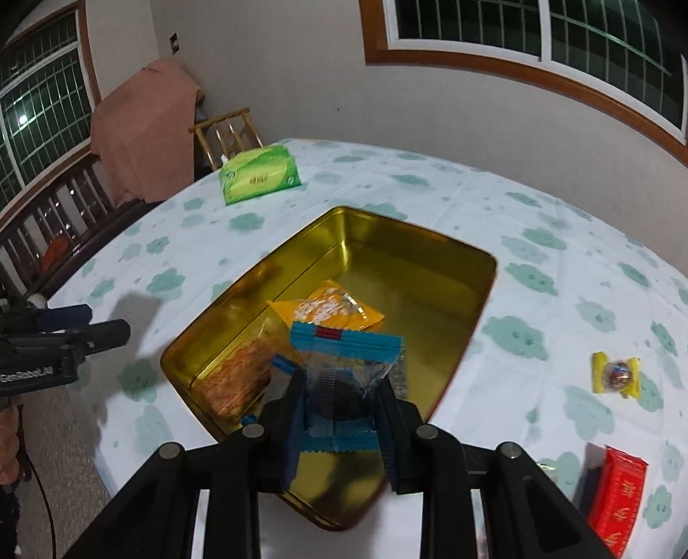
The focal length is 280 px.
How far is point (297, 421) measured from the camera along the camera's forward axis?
8.7cm

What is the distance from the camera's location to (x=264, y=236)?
35.7cm

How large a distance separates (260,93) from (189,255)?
160.2 cm

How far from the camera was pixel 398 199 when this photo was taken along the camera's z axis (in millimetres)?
398

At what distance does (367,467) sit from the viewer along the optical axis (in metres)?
0.153

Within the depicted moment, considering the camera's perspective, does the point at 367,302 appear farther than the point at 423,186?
No

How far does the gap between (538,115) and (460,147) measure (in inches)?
15.05

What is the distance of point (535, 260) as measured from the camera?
28.3 cm

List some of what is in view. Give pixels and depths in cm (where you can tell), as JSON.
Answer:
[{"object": "clear cracker pack", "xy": [234, 376]}, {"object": "orange packet", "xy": [330, 309], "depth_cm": 22.3}, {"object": "yellow wrapped candy", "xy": [616, 373]}, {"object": "gold tin", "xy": [477, 303]}, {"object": "blue-ended wrapped snack", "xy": [344, 353], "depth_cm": 10.3}, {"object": "red packet", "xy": [619, 504]}]

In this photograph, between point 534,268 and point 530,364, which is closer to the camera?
point 530,364

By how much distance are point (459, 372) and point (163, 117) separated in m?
2.231

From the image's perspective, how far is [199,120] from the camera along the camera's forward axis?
1753 mm

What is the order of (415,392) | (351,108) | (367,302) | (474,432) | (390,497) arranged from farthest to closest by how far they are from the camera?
(351,108) > (367,302) > (415,392) > (474,432) > (390,497)

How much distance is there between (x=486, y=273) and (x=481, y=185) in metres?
0.282

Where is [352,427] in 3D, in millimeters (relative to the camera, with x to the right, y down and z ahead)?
(4, 59, 101)

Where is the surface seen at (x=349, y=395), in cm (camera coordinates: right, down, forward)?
(0.2, 4.5, 10.2)

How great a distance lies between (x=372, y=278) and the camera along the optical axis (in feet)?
0.920

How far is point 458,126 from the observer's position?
0.973 meters
